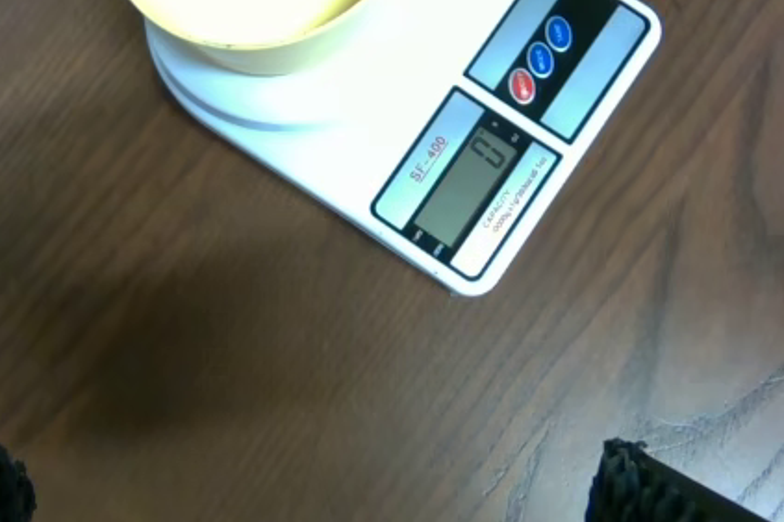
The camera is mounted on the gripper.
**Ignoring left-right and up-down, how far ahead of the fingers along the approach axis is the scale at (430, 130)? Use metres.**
roughly 0.19 m

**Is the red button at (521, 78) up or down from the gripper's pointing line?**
up

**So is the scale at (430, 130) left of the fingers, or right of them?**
right

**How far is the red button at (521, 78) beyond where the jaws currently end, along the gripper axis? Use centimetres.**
roughly 20 cm

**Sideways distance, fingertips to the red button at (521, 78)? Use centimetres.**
9 cm right

